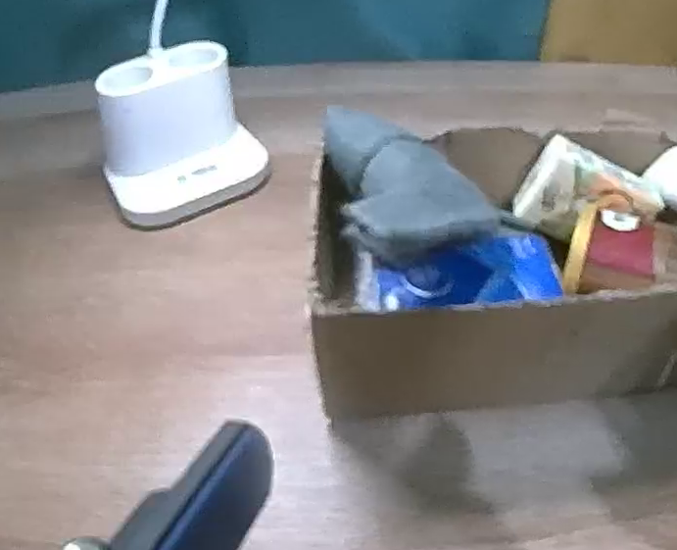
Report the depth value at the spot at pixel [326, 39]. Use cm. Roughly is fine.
about 52 centimetres
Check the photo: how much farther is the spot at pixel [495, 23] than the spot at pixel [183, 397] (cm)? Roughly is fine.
about 24 centimetres
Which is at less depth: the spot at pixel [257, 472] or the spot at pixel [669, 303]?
the spot at pixel [257, 472]
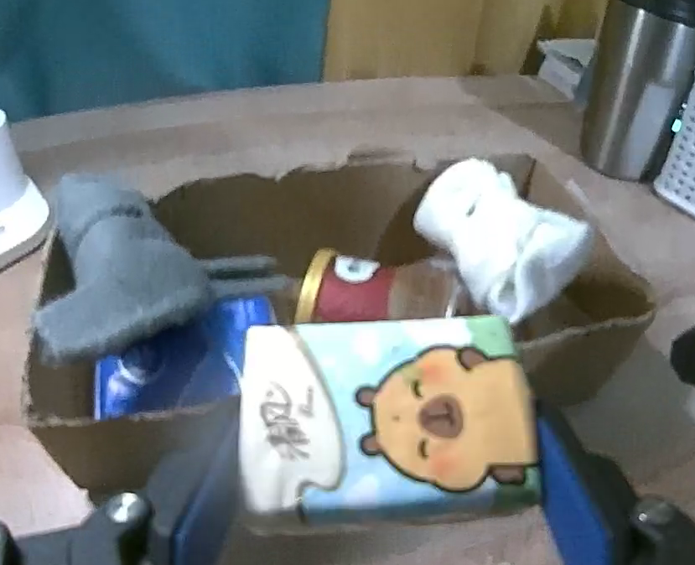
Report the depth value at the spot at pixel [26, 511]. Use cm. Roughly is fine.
about 18 centimetres
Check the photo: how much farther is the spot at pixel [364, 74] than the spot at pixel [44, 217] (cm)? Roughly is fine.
about 20 centimetres
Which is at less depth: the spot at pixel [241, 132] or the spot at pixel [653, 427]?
the spot at pixel [653, 427]
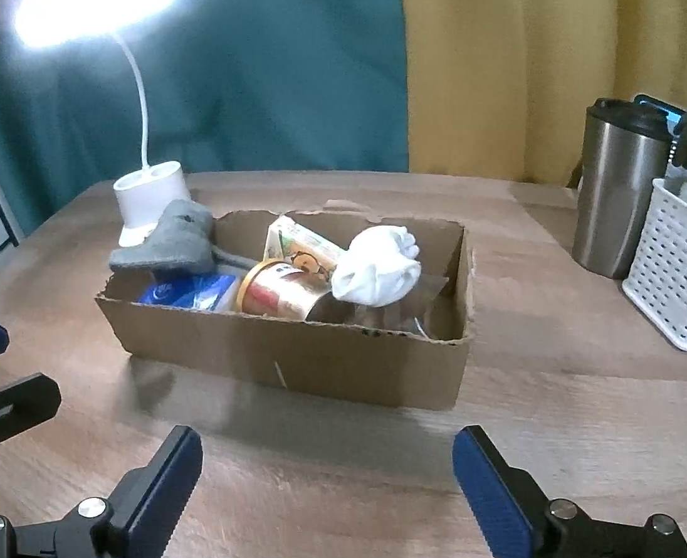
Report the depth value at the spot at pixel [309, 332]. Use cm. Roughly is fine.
about 20 centimetres
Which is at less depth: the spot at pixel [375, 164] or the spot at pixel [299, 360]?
the spot at pixel [299, 360]
